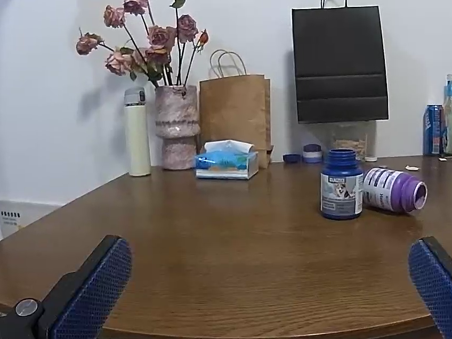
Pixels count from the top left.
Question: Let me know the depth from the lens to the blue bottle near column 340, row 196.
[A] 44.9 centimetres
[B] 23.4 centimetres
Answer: [A]

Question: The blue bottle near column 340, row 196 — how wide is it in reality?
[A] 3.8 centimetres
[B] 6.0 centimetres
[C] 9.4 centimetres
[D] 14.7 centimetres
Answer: [B]

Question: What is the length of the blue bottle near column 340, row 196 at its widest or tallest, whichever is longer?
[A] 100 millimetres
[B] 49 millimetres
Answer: [A]

